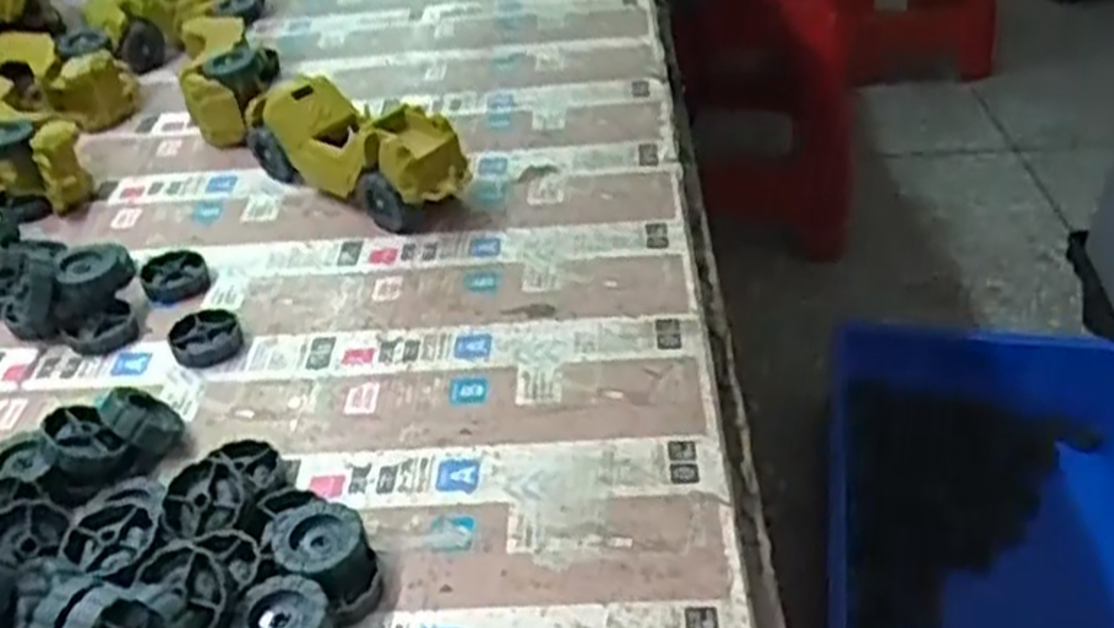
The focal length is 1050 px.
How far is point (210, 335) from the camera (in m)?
0.58
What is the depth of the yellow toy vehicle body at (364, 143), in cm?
68.3
